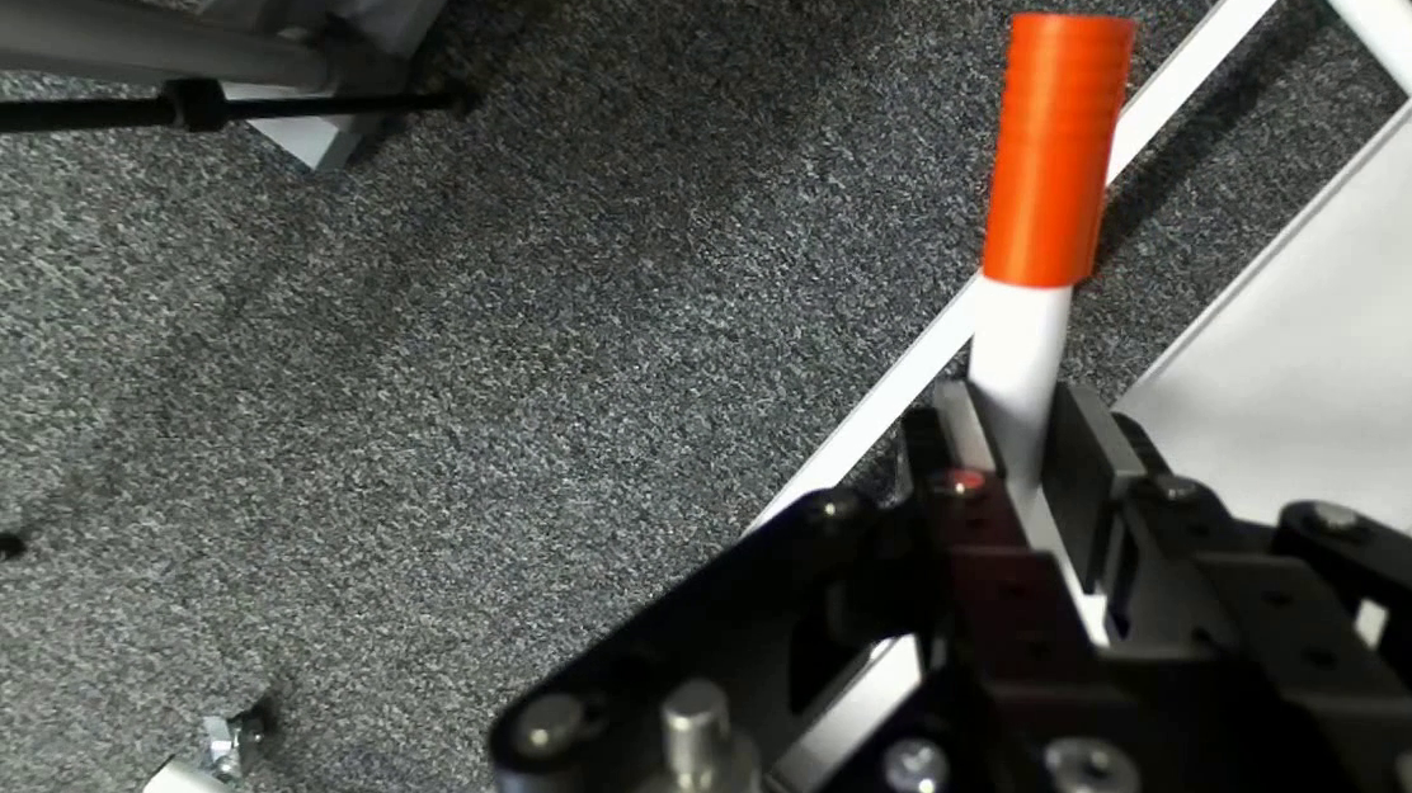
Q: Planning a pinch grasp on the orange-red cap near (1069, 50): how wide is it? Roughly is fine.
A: The orange-red cap near (1069, 50) has a width of 2 cm.
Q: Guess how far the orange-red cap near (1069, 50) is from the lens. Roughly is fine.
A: Measured from the camera, the orange-red cap near (1069, 50) is 14 cm away.
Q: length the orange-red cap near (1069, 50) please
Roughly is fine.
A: Measured end to end, the orange-red cap near (1069, 50) is approximately 4 cm.
